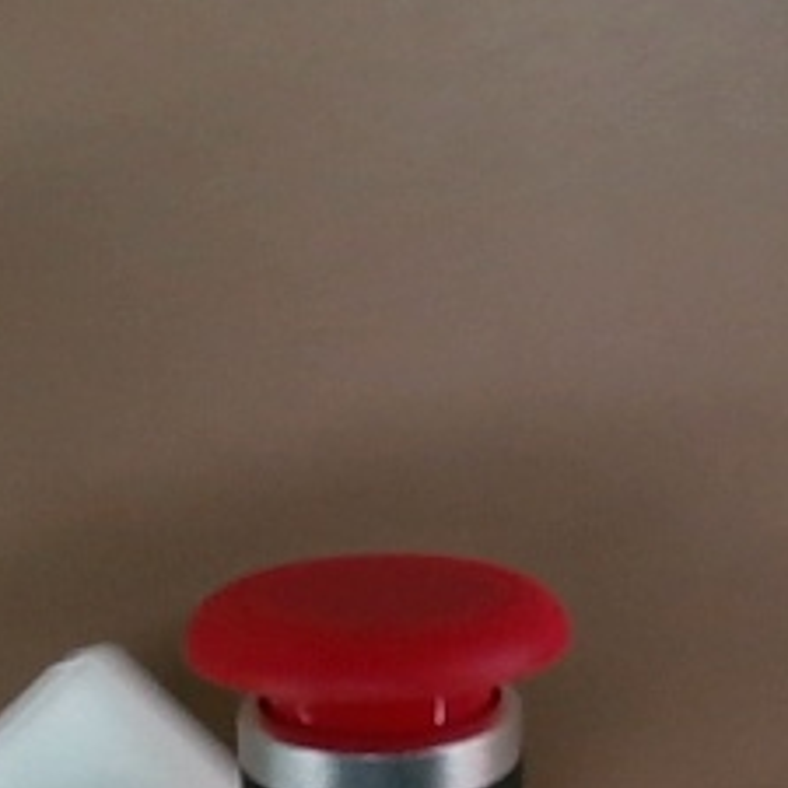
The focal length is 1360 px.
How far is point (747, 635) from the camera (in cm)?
44.6
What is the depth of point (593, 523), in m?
0.44
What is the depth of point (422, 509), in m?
0.44
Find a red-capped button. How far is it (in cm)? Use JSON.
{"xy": [365, 653], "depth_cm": 13.1}
